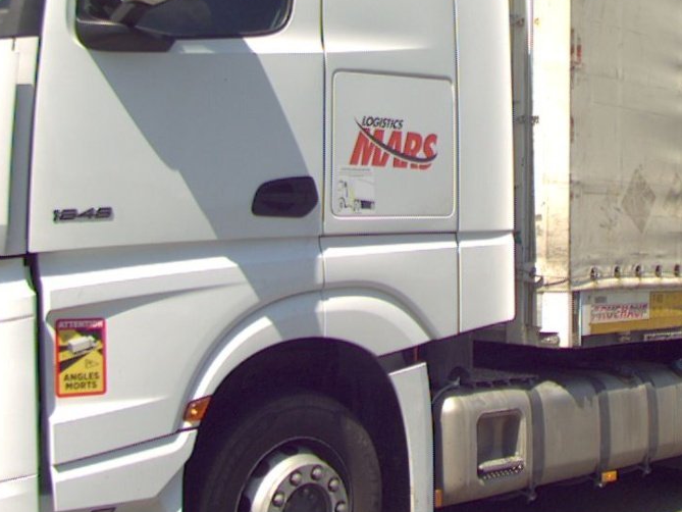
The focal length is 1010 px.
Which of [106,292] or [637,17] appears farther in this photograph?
[637,17]

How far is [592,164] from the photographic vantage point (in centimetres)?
506

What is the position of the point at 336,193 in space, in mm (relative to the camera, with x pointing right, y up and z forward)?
(-12, 240, 4063)

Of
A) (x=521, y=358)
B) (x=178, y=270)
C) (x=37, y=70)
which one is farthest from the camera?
(x=521, y=358)

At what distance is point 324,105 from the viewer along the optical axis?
4.08 m

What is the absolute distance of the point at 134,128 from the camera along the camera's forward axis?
3554mm

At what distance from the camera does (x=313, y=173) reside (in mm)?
3973

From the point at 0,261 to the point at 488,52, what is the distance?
2.39 metres

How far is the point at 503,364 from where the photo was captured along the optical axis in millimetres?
5788

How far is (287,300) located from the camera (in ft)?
12.9

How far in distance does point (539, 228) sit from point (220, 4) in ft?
6.81

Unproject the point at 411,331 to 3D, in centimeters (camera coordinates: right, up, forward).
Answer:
(30, -31, 432)

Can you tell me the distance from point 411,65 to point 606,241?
149cm

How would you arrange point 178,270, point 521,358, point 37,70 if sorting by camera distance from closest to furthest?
point 37,70, point 178,270, point 521,358

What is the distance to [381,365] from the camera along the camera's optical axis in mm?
4734

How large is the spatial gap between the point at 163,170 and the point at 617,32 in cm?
273

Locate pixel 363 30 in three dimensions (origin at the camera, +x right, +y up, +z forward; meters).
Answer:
(0.10, 0.91, 4.22)

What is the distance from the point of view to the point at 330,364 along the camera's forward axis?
5.01 m

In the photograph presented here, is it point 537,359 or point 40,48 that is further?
point 537,359

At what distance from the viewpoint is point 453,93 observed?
454cm

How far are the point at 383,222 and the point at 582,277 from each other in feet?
4.30

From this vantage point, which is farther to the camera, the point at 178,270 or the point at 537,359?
the point at 537,359

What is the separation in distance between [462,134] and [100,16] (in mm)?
1807
